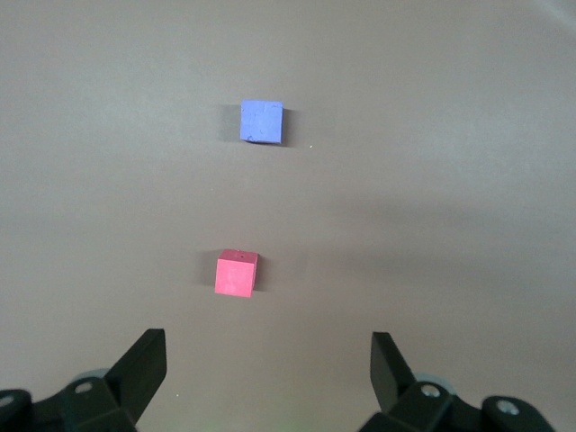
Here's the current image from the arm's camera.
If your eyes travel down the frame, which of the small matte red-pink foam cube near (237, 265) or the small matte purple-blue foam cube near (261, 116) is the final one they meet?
the small matte red-pink foam cube
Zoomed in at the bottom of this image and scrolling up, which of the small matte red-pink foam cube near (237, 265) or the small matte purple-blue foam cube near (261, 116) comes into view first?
the small matte red-pink foam cube
